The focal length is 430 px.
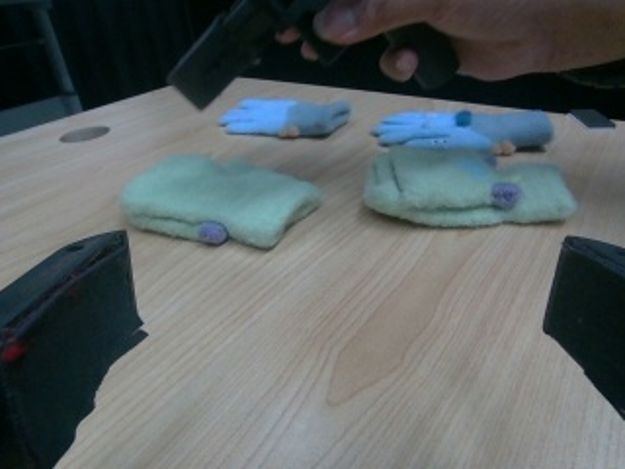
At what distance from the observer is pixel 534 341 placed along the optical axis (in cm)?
17.1

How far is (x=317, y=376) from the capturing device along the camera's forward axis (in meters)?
0.162

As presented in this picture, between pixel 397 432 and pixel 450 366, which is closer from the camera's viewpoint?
pixel 397 432

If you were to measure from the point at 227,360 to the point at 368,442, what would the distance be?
64mm

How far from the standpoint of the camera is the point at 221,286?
21.0cm

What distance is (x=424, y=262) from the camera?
0.716 feet

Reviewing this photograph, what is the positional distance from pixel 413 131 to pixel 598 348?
0.296m

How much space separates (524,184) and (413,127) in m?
0.133

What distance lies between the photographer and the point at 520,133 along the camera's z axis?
320mm

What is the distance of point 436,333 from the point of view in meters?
0.177

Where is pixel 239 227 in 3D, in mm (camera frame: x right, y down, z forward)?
(-41, -4, 234)

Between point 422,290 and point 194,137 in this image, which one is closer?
point 422,290

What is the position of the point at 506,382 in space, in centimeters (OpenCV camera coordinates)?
(7.1, 5.4, 15.6)

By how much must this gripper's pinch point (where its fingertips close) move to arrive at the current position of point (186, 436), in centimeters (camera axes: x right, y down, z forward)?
(-4.9, 6.2, 2.9)

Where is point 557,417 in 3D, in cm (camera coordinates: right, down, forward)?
(8.2, 6.1, 14.3)

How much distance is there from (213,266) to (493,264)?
5.62 inches

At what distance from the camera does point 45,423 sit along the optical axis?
63 millimetres

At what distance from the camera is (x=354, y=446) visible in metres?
0.138

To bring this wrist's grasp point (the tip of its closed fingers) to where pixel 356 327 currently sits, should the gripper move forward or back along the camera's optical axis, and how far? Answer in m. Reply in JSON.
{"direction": "forward", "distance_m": 0.068}

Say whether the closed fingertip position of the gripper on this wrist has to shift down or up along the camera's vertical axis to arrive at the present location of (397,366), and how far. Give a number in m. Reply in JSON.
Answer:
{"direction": "down", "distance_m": 0.043}

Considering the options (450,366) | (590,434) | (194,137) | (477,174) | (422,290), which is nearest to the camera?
(590,434)

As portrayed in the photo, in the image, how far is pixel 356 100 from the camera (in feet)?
1.552

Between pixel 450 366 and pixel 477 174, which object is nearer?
pixel 450 366

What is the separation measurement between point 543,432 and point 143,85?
167.9 cm

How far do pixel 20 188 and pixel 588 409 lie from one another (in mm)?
384

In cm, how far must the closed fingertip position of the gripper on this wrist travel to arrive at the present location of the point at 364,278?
9.9

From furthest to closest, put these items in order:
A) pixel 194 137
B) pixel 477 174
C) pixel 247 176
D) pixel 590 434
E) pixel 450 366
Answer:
pixel 194 137 → pixel 247 176 → pixel 477 174 → pixel 450 366 → pixel 590 434
